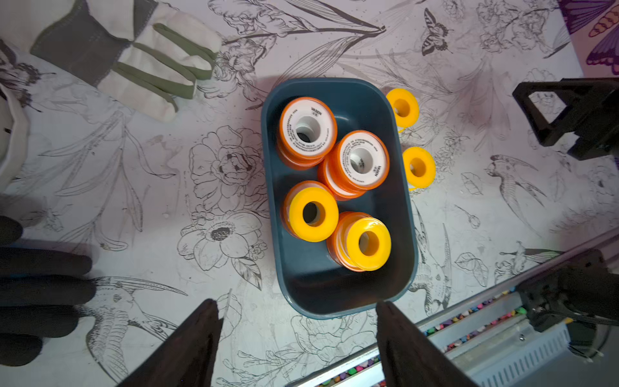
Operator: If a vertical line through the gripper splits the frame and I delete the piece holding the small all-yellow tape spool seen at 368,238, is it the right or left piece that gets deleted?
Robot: right
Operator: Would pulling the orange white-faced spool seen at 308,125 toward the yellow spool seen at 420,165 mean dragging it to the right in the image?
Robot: yes
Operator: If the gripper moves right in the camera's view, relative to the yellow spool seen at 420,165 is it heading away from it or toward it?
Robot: toward it
